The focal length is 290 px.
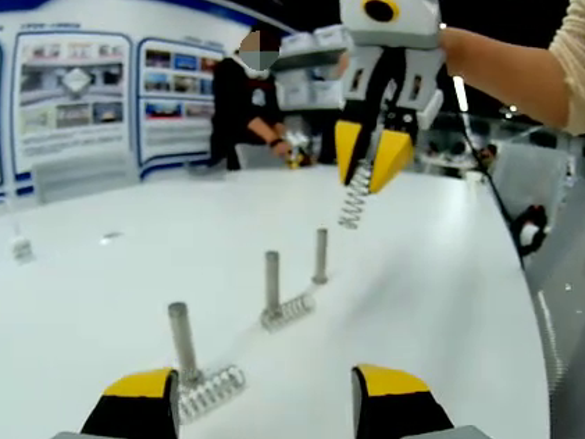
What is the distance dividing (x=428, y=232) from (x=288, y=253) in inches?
10.85

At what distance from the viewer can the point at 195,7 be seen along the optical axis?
2.108 metres

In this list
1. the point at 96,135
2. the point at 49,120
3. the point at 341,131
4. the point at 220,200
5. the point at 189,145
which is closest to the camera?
the point at 341,131

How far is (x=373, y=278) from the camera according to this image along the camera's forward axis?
1.053ft

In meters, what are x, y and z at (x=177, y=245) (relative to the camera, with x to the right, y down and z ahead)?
(-0.168, 0.037, 0.407)

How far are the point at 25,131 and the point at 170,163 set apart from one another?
4.051 feet

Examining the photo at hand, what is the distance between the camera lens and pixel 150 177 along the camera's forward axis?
215.5 centimetres

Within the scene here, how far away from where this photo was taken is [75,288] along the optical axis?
25.8 centimetres

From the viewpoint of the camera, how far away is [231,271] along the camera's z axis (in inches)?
13.01

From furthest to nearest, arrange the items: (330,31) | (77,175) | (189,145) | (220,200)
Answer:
(189,145)
(330,31)
(77,175)
(220,200)

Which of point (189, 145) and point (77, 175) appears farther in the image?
point (189, 145)

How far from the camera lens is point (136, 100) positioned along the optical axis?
192.3cm

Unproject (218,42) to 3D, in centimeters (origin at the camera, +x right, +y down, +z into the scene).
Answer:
(-65.8, -172.0, 241.4)

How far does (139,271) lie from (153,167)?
83.48 inches

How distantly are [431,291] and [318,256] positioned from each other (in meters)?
0.133

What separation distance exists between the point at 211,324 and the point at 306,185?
31.14 inches

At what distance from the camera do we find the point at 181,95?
2.234m

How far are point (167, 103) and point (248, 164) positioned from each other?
122.2cm

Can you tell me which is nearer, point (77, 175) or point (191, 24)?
point (77, 175)

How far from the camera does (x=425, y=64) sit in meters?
0.192

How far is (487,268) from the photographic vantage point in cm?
34.2

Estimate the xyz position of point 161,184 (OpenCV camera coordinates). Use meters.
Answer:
(-0.487, -0.138, 1.026)

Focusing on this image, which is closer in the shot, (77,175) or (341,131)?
(341,131)
